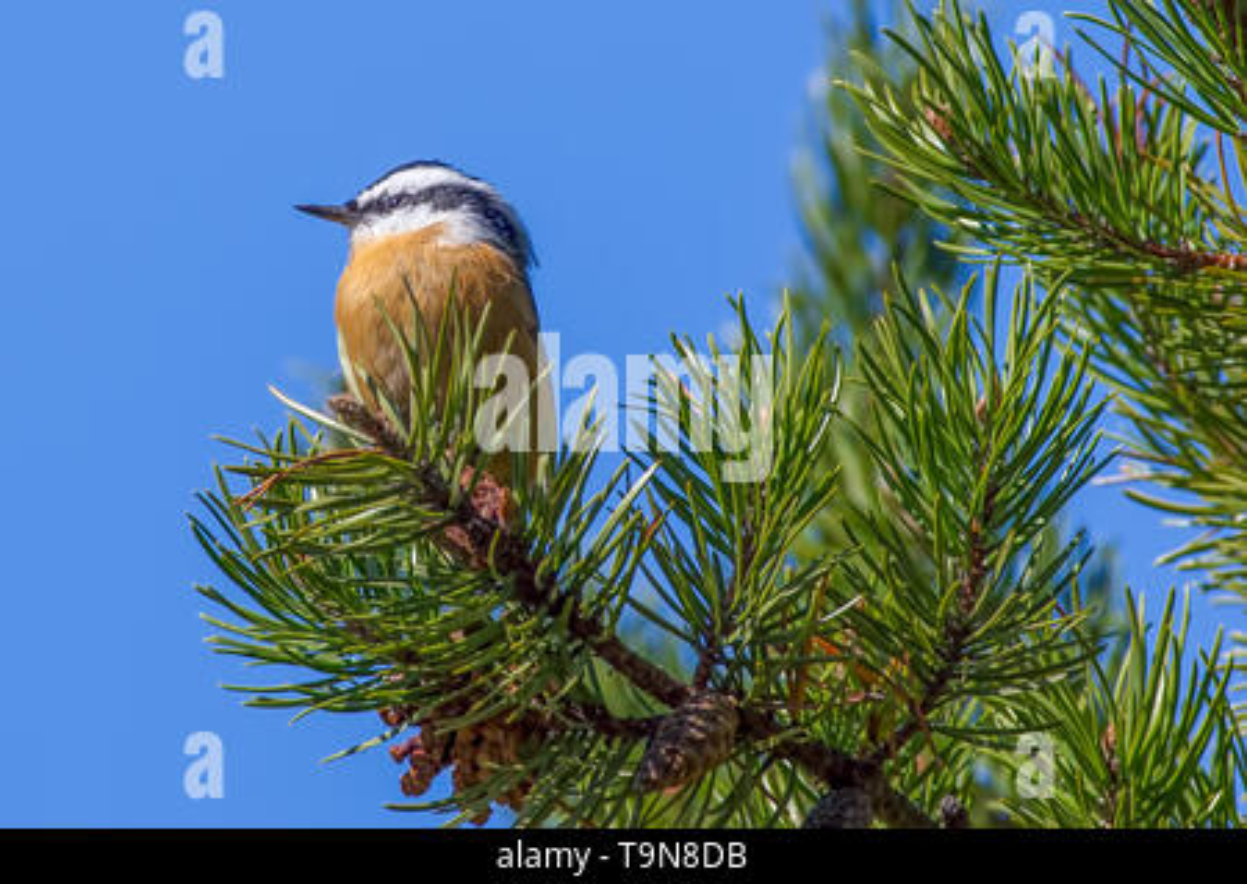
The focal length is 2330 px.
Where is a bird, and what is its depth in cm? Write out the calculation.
Location: (425, 272)
Edge pixels: (392, 170), (505, 480)
Apparent size = √((505 - 392)² + (480 - 170)²) = 330 px
Real size ≈ 7.5 cm
Depth = focal length × real size / apparent size = 2330 × 7.5 / 330 = 53.0 cm
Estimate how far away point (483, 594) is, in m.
0.328
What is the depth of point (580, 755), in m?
0.333
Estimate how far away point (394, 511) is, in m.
0.322
